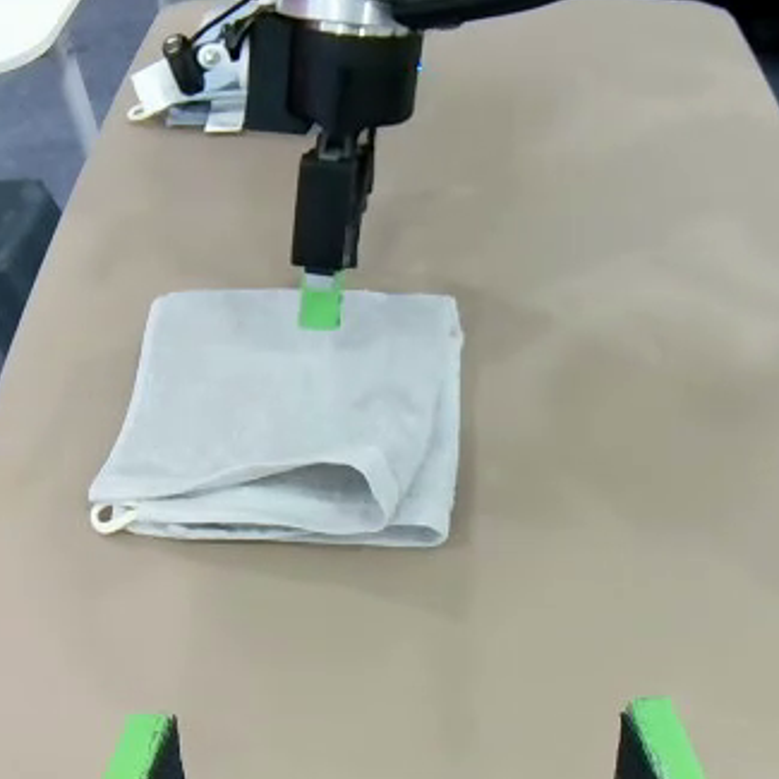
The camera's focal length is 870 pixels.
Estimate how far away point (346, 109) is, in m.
0.412
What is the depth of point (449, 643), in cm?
43.7
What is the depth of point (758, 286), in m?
0.560
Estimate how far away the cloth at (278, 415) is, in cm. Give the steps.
True size: about 20.2 cm
Edges: (128, 410), (459, 422)
Size in pixels = sqrt((459 - 128)^2 + (422 - 410)^2) = 331 px
Distance = focal length * true size / size in pixels = 870 * 20.2 / 331 = 53.1 cm
